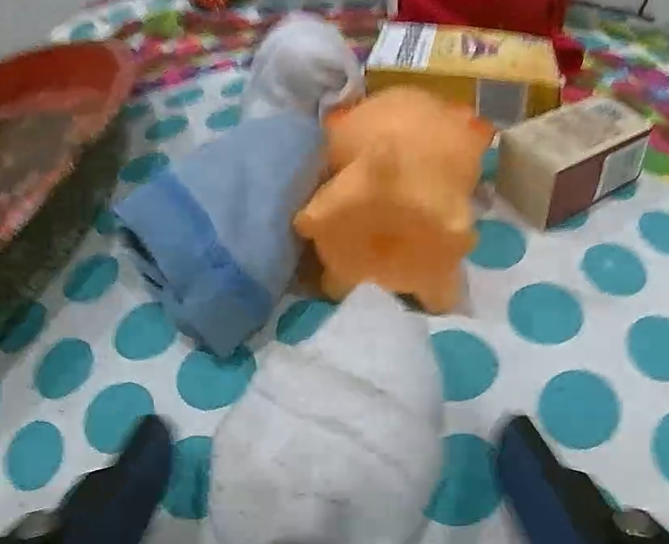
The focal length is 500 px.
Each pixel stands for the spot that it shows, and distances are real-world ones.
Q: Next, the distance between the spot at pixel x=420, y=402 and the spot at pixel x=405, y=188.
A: ~5.4 cm
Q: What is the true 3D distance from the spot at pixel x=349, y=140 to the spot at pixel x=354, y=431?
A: I get 8.7 cm.
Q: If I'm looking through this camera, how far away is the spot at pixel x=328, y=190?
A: 13.5 cm or so.
